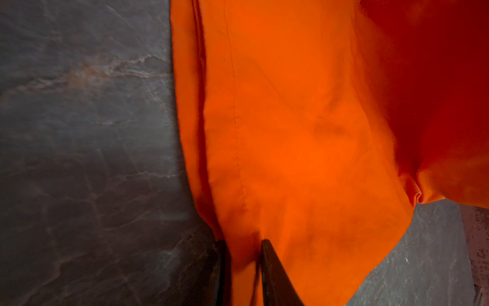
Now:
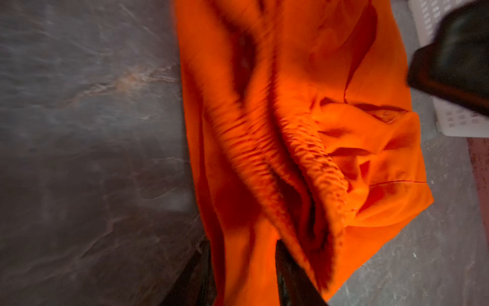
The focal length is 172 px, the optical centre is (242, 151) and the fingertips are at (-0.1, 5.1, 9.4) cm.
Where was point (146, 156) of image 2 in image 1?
[110, 172]
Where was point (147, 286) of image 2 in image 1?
out of view
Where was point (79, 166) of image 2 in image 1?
[10, 190]
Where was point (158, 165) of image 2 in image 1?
[126, 183]
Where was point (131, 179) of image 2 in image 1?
[88, 203]
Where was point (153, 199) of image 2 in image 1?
[119, 227]
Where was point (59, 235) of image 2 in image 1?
out of view
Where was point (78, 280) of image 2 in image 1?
out of view
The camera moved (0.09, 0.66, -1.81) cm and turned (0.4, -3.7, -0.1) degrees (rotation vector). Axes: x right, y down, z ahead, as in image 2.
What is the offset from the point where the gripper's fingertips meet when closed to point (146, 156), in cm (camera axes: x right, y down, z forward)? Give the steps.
Same point in image 1: (110, 172)
Lens distortion: small
Without the rotation = (110, 172) rotated by (-0.4, 3.7, 0.1) degrees = (127, 172)
Disparity in x = 127 − 146 = -19 px
Pixels from centre = 127 − 242 = -115 px
Depth = (focal length × move right − pixels from centre × move ahead) / disparity = (172 × 0.09 − (-115) × (-1.81)) / (-19) = (15.48 − 208.15) / (-19) = -192.67 / (-19) = 10.1 cm
Right of the camera = (x − centre x) × depth / focal length = (146 − 242) × 10.1 / 172 = -5.6 cm
Down from the camera = (y − centre y) × depth / focal length = (156 − 151) × 10.1 / 172 = 0.3 cm
Offset = (right, down, depth) − fingertips = (-5.6, 0.3, 10.1) − (-0.1, 5.1, 9.4) = (-5.5, -4.8, 0.7) cm
Between the fingers? no
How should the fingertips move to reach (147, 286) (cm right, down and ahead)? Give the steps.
Same point in image 1: out of view, so can't triangulate
Estimated depth ≈ 9.2 cm
Right of the camera ≈ -5.1 cm
Down from the camera ≈ 6.7 cm
Offset = (right, down, depth) − fingertips = (-5.1, 6.7, 9.2) − (-0.1, 5.1, 9.4) = (-5.0, 1.6, -0.2) cm
Between the fingers? maybe
